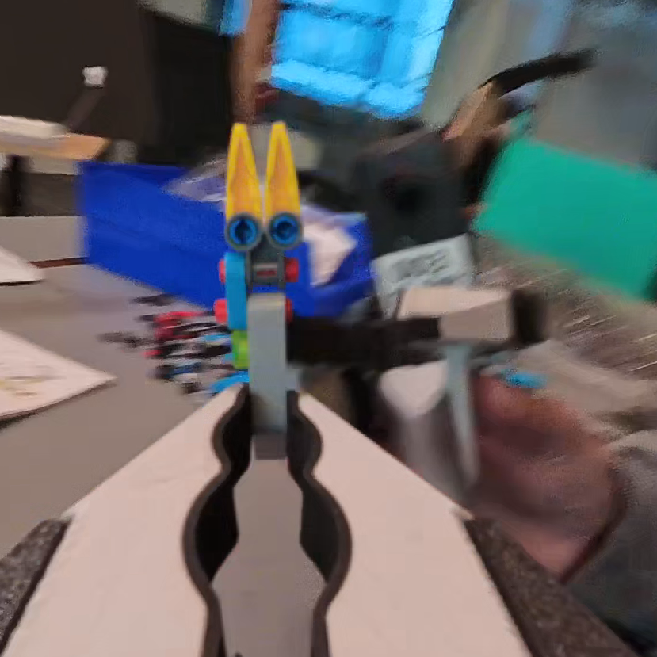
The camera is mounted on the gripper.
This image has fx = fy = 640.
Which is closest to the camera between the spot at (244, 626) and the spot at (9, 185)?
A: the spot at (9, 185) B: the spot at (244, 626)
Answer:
B
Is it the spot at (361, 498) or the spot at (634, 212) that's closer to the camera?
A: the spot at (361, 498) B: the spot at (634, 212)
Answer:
A
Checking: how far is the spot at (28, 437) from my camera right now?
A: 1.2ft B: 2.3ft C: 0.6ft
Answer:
A
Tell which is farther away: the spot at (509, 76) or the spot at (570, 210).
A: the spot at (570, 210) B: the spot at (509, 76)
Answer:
B
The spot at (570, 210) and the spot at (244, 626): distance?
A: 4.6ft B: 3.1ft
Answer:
A
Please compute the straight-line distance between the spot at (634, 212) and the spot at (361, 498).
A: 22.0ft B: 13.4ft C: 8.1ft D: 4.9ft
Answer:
D
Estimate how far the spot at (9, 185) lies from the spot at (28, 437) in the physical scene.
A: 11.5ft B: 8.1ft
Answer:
B
